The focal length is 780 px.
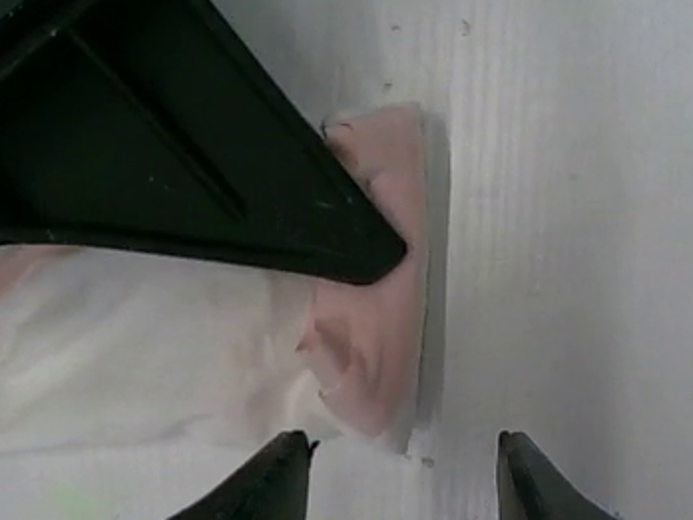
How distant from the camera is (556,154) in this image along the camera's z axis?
0.594ft

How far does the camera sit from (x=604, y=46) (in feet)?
0.579

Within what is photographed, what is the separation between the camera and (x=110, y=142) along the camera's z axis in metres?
0.166

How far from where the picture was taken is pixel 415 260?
0.183 meters

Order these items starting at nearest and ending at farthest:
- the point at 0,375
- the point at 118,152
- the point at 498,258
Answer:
the point at 118,152 → the point at 498,258 → the point at 0,375

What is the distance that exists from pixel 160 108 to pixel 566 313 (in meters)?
0.101

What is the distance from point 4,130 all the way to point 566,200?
120mm

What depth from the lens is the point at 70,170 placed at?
0.166 meters

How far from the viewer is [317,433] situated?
20.5cm

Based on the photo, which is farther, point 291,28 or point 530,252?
point 291,28

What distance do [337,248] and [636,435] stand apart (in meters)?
0.083

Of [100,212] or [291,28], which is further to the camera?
[291,28]

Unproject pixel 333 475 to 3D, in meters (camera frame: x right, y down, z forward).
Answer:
(-0.003, 0.057, 0.205)

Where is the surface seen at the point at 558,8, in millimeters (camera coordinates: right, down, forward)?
(50, -59, 180)

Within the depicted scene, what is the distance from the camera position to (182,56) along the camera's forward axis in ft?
0.534

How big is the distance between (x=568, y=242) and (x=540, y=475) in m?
0.083

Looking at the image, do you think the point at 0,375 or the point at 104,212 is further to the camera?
the point at 0,375

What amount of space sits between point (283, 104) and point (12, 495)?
0.156 metres

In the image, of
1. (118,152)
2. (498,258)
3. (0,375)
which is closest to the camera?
(118,152)

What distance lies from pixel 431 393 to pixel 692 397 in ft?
0.208

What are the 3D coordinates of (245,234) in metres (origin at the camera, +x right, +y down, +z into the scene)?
(-0.021, -0.005, 0.174)

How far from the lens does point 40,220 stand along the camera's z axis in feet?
0.548

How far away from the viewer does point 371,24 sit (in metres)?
0.198
